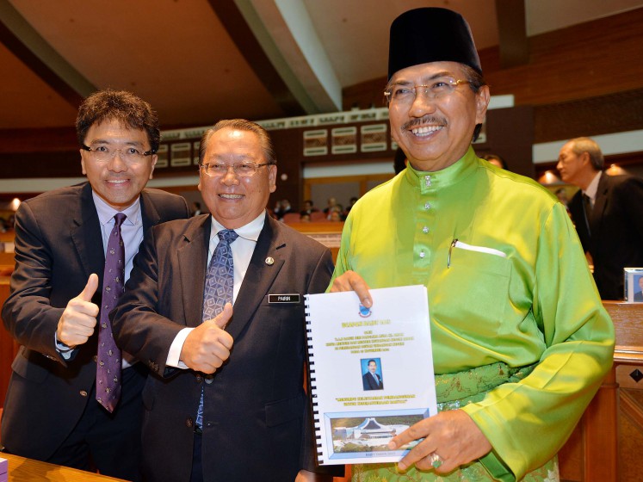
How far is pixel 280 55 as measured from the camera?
37.5 ft

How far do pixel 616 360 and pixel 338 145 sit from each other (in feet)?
33.9

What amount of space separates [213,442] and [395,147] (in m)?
10.2

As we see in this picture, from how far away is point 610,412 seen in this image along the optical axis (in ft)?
7.35

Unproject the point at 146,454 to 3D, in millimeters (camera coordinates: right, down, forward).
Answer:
(-510, 624, 1572)

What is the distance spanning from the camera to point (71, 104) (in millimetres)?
13501

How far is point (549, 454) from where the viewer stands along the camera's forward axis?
3.66ft

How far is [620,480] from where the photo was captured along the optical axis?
2222 mm

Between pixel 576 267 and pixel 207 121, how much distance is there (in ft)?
47.9

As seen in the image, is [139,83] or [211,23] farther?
[139,83]

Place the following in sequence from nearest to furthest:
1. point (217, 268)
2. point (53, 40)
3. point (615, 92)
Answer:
point (217, 268)
point (615, 92)
point (53, 40)

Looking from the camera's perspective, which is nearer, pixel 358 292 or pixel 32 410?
pixel 358 292

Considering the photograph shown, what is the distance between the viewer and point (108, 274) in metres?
1.81

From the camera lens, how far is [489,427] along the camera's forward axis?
1048 millimetres

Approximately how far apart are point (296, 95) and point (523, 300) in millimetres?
11737

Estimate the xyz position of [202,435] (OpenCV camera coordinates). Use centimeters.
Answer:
(-33, 54, 150)

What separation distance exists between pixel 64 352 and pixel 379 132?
1061 cm

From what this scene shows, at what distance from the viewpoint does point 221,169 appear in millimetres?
1728

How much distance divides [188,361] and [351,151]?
35.8 ft

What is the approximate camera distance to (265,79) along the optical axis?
1184 cm

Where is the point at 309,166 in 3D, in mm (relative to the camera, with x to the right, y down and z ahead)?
(-286, -1745, 12723)

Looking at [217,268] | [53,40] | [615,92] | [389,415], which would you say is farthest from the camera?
[53,40]
